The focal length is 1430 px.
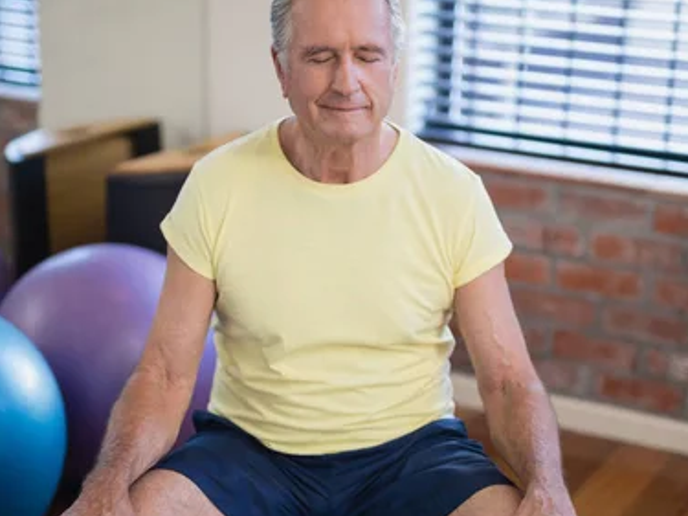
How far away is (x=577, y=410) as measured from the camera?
131 inches

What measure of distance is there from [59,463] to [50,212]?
84cm

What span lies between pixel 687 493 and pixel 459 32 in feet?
3.93

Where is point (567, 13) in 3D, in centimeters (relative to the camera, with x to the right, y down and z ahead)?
(51, -55, 326)

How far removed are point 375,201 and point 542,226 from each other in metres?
1.29

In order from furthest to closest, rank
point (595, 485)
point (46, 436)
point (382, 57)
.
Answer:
point (595, 485)
point (46, 436)
point (382, 57)

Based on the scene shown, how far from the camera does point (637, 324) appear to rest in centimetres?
321

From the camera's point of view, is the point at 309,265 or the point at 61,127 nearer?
the point at 309,265

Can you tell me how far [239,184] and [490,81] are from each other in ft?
4.85

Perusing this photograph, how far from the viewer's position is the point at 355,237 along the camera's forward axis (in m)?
2.02

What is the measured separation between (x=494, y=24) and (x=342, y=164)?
143cm

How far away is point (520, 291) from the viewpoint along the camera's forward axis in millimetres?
3335

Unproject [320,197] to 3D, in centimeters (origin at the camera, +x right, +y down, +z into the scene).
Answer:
(-3, -9, 204)

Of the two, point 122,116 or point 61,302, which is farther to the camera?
point 122,116

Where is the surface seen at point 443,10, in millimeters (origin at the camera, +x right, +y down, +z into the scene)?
(237, -591, 3427)

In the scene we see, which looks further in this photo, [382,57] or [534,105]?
[534,105]

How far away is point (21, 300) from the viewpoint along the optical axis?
283 centimetres

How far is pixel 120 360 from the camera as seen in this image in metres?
2.74

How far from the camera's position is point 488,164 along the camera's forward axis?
3.30m

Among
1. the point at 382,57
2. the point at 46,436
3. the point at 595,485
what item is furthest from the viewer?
the point at 595,485

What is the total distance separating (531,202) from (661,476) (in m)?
0.68

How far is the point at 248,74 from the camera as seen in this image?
3.55 m

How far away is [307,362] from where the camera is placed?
2.02 metres
